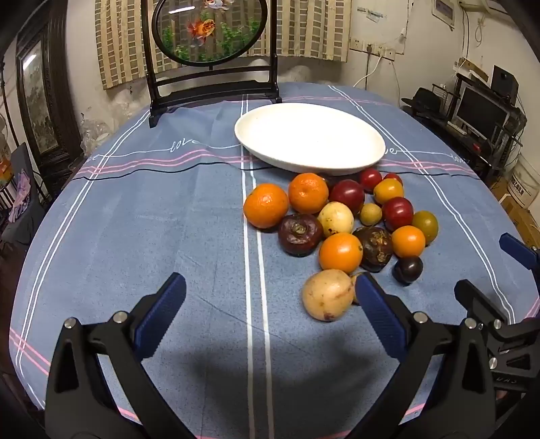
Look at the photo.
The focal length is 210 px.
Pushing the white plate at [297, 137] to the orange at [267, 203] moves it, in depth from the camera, closer
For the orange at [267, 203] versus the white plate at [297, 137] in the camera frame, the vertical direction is down.
